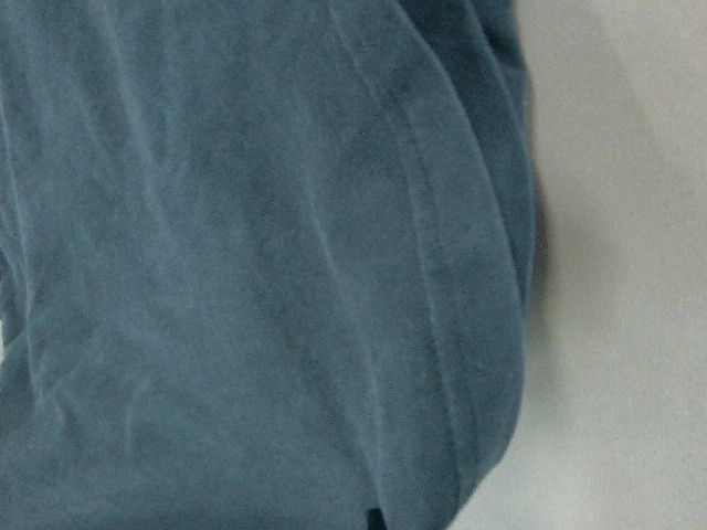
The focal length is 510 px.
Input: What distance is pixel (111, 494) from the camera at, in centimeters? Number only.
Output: 26.0
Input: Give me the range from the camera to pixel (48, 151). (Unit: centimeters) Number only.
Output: 24.6
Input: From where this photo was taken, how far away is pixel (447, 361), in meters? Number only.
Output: 0.142
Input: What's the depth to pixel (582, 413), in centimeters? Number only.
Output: 15.8
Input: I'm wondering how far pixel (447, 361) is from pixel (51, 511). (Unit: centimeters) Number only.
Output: 25.1
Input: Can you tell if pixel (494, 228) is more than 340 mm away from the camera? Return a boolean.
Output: false
